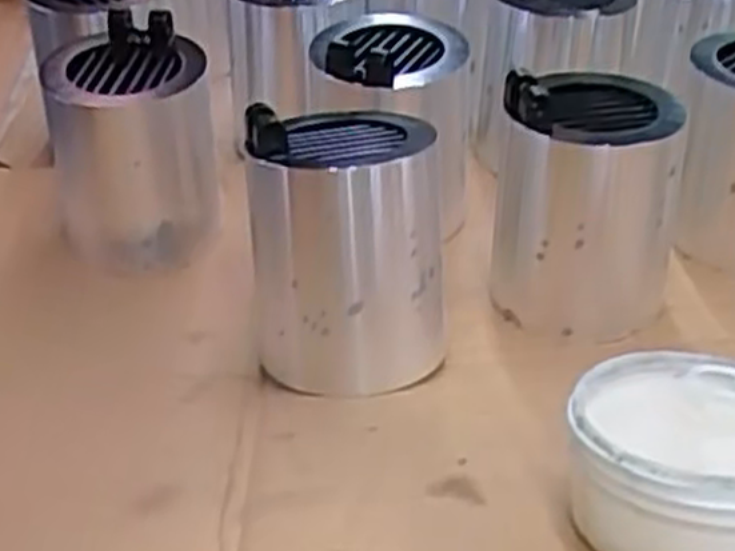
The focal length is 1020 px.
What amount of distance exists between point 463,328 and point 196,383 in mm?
142

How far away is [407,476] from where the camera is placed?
0.39 meters

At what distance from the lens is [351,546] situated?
343 millimetres

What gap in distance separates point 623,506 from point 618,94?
0.26 metres

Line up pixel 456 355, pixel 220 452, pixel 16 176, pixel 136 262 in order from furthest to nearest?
pixel 16 176 > pixel 136 262 > pixel 456 355 > pixel 220 452

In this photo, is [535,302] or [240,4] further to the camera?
[240,4]

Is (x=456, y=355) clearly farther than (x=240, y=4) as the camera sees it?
No

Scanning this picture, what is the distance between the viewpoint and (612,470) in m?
0.31

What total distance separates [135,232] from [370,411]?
191mm

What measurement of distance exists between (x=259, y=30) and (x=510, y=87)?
0.718ft

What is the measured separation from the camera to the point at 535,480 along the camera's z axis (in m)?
0.38

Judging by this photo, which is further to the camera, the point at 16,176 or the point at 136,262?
the point at 16,176

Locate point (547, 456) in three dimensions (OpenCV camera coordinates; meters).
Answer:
(0.069, 0.069, 0.393)

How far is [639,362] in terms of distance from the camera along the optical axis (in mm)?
372

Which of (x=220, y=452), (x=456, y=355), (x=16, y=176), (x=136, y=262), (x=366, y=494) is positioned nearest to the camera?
(x=366, y=494)

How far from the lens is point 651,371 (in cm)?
36.8

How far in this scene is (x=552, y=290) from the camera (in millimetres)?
508

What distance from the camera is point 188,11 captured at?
0.77 meters

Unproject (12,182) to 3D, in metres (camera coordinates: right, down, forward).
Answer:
(-0.228, -0.060, 0.646)

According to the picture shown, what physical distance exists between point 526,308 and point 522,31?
0.18 metres

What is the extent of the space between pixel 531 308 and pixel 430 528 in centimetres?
19.3

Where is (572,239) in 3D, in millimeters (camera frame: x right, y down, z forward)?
(98, -17, 486)

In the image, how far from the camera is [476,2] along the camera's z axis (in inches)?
24.68
